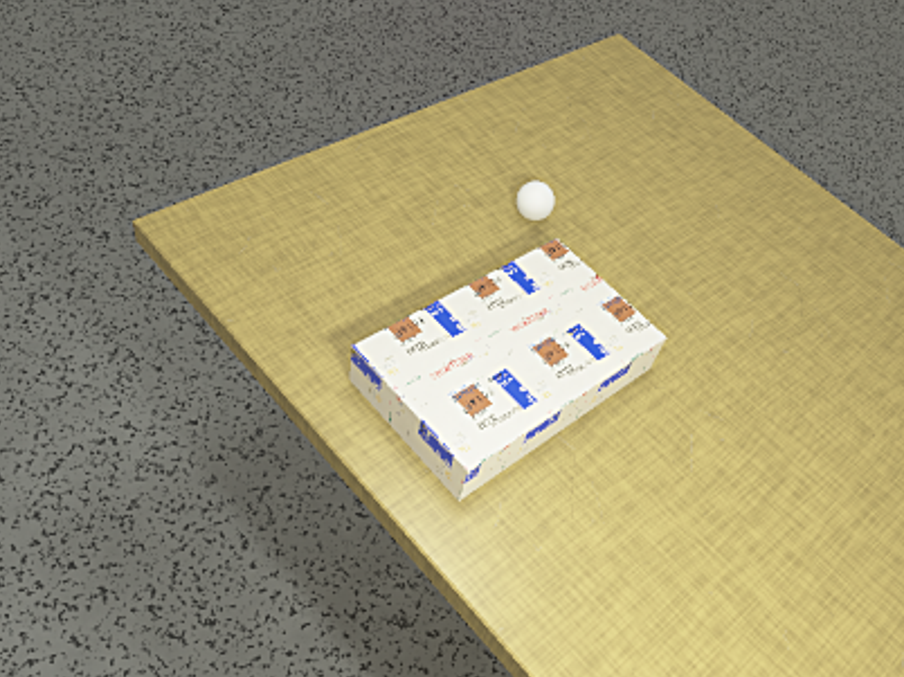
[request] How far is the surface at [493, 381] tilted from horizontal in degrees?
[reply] 0 deg.
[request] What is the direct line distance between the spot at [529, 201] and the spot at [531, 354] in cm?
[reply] 22 centimeters.
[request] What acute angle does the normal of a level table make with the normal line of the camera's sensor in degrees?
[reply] 40 deg.
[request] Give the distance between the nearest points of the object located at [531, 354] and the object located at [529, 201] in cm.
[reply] 6 centimeters.
